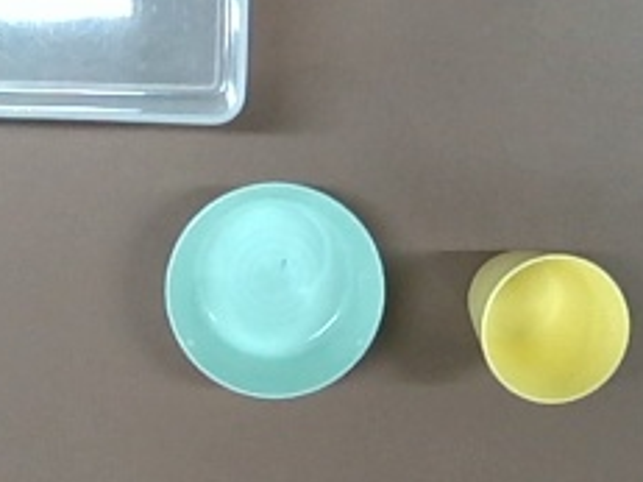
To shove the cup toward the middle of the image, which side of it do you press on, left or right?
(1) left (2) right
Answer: (2) right
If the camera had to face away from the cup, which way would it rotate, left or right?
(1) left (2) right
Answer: (1) left
